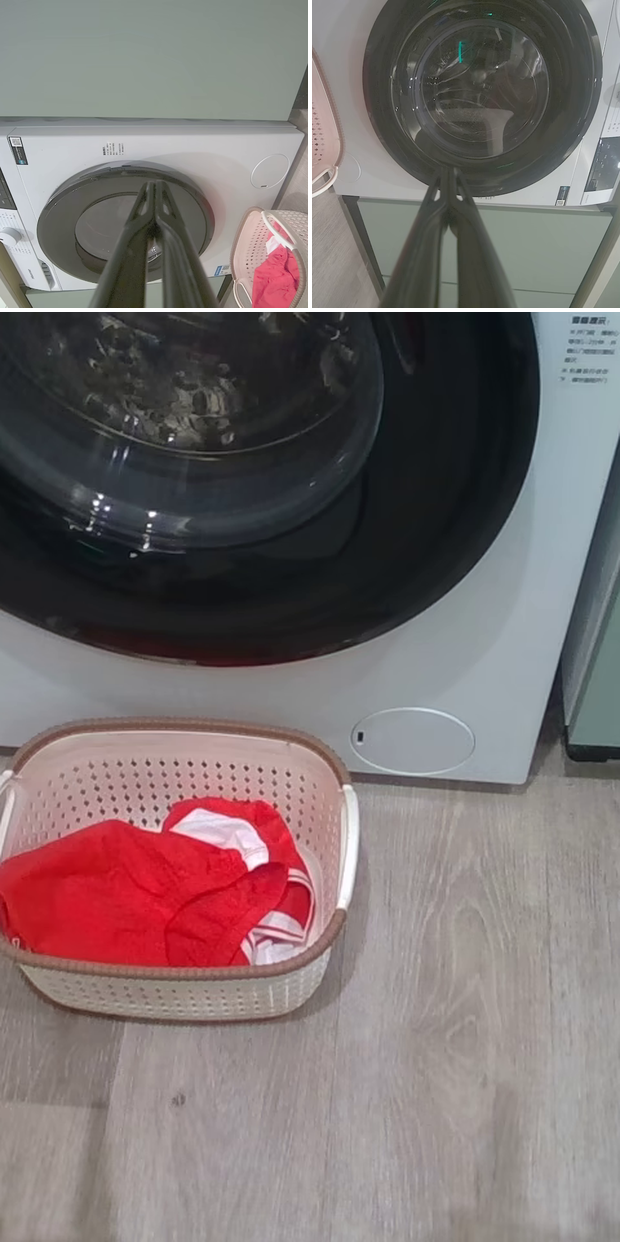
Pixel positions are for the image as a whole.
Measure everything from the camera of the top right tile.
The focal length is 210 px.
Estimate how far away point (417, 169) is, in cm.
54.0
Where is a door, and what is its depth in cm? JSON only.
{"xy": [481, 90], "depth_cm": 50.0}
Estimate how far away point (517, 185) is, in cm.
52.6
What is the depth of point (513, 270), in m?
0.770
